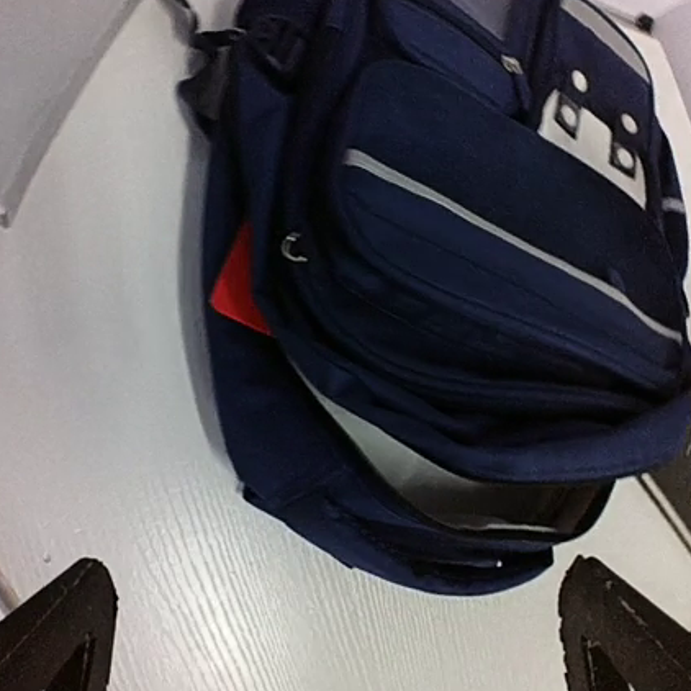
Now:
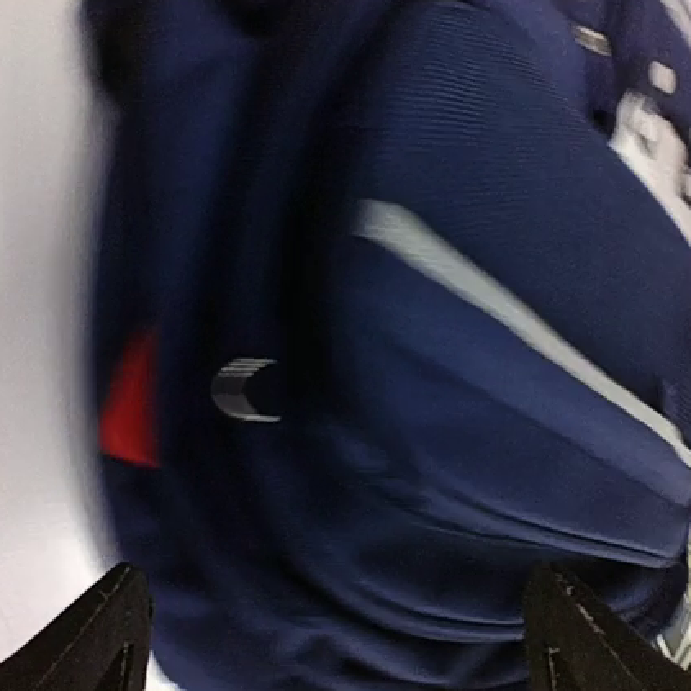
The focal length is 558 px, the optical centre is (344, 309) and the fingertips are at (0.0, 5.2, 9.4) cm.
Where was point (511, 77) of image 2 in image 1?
[438, 93]
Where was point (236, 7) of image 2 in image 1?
[279, 79]
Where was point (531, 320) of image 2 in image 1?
[468, 212]
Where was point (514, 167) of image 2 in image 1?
[444, 137]
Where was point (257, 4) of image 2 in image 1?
[290, 75]
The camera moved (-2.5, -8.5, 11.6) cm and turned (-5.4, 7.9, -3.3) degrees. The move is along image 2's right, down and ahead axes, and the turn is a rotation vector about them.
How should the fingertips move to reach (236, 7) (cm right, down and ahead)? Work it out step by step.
Same point in image 1: (279, 79)
Lens distortion: too large to triangulate
Depth ≈ 14.1 cm
Right of the camera ≈ -3.1 cm
Down from the camera ≈ -8.6 cm
From the fingertips = (right, down, depth) − fingertips = (-3.1, -8.6, 14.1) − (0.0, 5.2, 9.4) = (-3.1, -13.8, 4.7) cm
Would closing now pinch that exact spot? no
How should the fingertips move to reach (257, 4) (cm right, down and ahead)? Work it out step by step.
Same point in image 1: (290, 75)
Lens distortion: too large to triangulate
Depth ≈ 14.2 cm
Right of the camera ≈ -2.5 cm
Down from the camera ≈ -8.7 cm
From the fingertips = (right, down, depth) − fingertips = (-2.5, -8.7, 14.2) − (0.0, 5.2, 9.4) = (-2.5, -13.9, 4.8) cm
Would closing now pinch that exact spot? no
